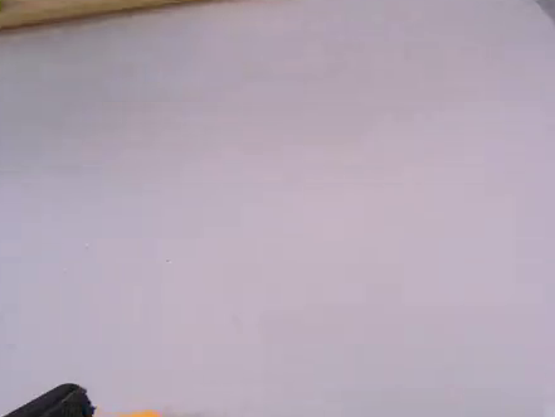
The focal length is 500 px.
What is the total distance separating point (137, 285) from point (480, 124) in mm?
241

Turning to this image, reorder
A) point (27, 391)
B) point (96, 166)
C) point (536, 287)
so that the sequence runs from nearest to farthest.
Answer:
point (27, 391), point (536, 287), point (96, 166)

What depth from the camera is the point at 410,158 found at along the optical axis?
310 mm

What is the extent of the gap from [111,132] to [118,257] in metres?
0.093

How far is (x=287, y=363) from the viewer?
237mm

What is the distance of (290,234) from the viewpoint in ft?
0.915

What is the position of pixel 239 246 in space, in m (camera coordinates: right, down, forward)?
(-0.020, 0.021, 0.276)

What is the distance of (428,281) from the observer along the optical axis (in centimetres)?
26.0

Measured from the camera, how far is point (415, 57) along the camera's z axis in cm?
36.6

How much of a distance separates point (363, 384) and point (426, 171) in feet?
0.460

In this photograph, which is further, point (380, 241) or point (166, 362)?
point (380, 241)

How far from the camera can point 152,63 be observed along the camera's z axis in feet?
1.188

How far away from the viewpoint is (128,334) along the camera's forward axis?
0.814 ft

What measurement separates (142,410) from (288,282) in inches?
3.64

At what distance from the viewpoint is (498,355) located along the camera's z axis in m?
0.236

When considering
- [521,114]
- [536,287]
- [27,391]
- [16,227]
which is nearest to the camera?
[27,391]

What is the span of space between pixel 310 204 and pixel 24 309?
0.159 metres

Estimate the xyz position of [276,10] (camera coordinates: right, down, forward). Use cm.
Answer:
(0.0, -15.6, 39.8)

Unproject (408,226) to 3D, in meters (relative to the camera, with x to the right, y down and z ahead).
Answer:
(0.076, 0.010, 0.281)

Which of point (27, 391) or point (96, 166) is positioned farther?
point (96, 166)

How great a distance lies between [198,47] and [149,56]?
0.035 meters

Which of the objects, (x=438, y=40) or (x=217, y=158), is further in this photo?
(x=438, y=40)

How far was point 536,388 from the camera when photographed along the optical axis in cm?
22.6
